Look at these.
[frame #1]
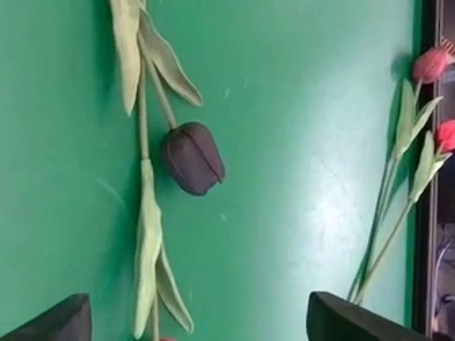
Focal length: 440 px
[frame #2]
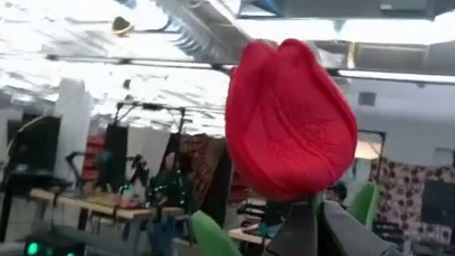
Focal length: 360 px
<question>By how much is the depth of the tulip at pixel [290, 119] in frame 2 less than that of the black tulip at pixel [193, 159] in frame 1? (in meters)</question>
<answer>0.171 meters.</answer>
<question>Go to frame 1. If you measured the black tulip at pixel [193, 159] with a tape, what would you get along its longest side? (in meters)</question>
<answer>Roughly 0.046 meters.</answer>
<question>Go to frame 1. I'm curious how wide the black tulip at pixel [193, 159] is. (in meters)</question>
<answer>Roughly 0.033 meters.</answer>
